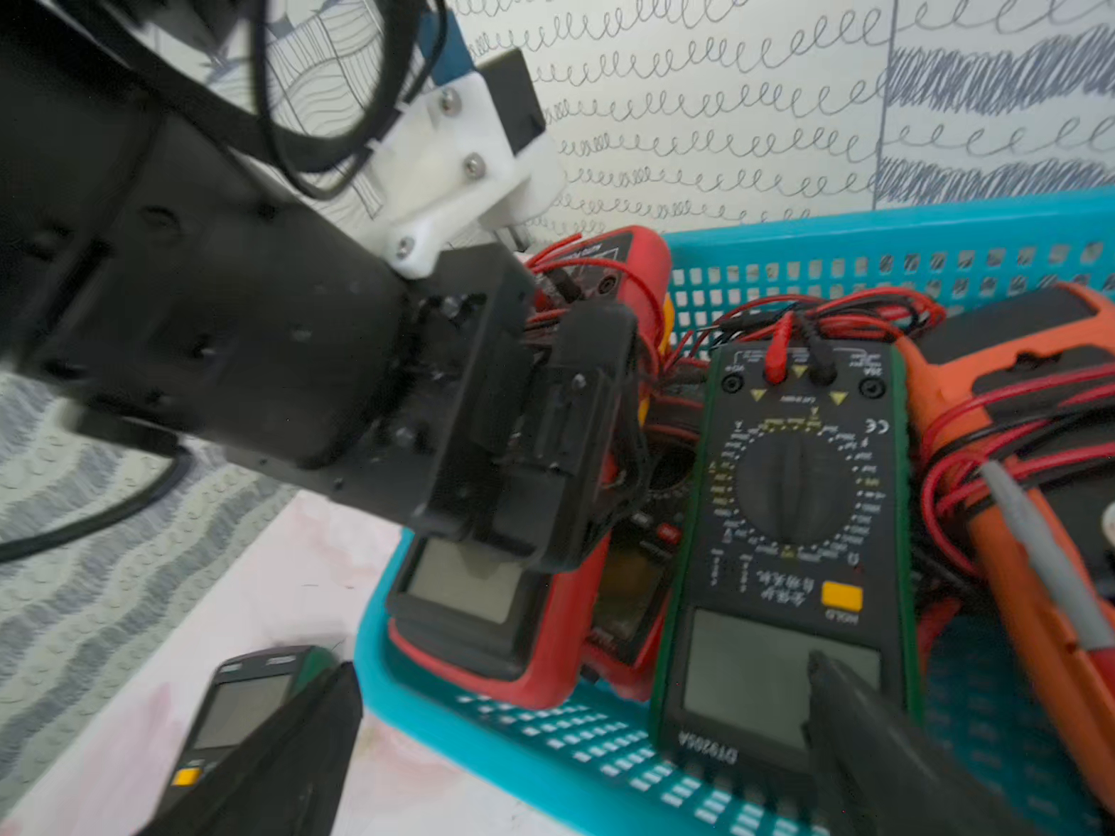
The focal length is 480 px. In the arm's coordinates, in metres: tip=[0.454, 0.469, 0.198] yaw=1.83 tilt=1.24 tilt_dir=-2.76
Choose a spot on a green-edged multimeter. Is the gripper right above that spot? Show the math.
Green-edged multimeter: at (789, 530)
Where the gripper would land: (667, 772)
Gap right in the image ≈ 0.058 m
Gap up in the image ≈ 0.067 m
Image right, in the arm's axes = (cos(yaw), sin(yaw)) = (cos(1.83), sin(1.83)) = (-0.256, 0.967)
Image up, in the arm's axes = (-sin(yaw), cos(yaw)) = (-0.967, -0.256)
Move = gap right × image right + gap up × image up = 0.058 × (-0.256, 0.967) + 0.067 × (-0.967, -0.256) = (-0.080, 0.039) m
Target = tip + move = (0.454, 0.469) + (-0.080, 0.039) = (0.374, 0.508) m
Length of the move = √((-0.080)² + 0.039²) = 0.089 m
Lined up (within 0.02 m)? 0.089 ≥ 0.02, so no
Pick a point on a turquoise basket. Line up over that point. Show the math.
Turquoise basket: at (931, 227)
Where the gripper would land: (667, 772)
Gap right in the image ≈ 0.154 m
Gap up in the image ≈ 0.184 m
Image right, in the arm's axes = (cos(yaw), sin(yaw)) = (cos(1.83), sin(1.83)) = (-0.256, 0.967)
Image up, in the arm's axes = (-sin(yaw), cos(yaw)) = (-0.967, -0.256)
Move = gap right × image right + gap up × image up = 0.154 × (-0.256, 0.967) + 0.184 × (-0.967, -0.256) = (-0.217, 0.102) m
Target = tip + move = (0.454, 0.469) + (-0.217, 0.102) = (0.237, 0.571) m
Length of the move = √((-0.217)² + 0.102²) = 0.240 m
Lined up before moving (within 0.02 m)? 0.240 ≥ 0.02, so no
